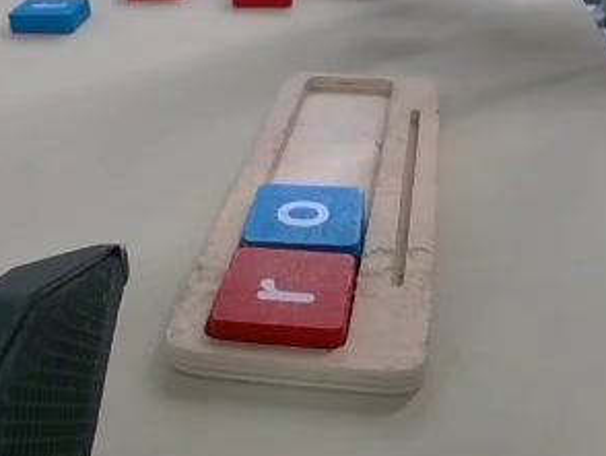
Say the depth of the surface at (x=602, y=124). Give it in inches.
11.2 inches
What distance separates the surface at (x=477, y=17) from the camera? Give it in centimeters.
37.2 centimeters
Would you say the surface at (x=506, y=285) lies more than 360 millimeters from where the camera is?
nope
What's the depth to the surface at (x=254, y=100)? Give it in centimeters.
30.6 centimeters
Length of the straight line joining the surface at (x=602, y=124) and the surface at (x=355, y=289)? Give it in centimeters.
14.3 centimeters
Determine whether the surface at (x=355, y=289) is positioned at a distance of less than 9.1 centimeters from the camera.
nope
